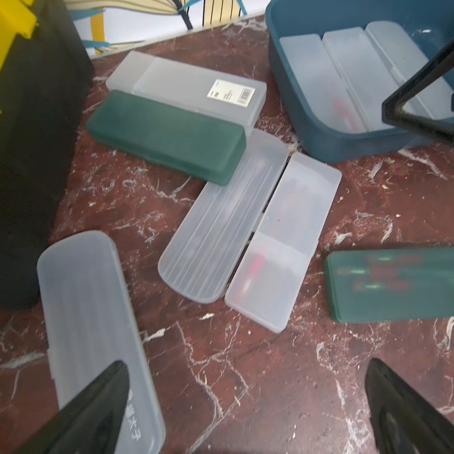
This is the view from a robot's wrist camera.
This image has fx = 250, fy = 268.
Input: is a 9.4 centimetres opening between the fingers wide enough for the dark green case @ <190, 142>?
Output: Yes
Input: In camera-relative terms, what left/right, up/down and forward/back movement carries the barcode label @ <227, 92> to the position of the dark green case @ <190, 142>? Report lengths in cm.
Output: Left by 4.3 centimetres, then down by 7.2 centimetres, then back by 3.2 centimetres
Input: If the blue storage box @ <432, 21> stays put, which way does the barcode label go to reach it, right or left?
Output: Right
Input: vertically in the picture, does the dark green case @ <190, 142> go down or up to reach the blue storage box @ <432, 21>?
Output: Up
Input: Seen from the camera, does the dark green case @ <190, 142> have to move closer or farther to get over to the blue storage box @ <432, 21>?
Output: Farther
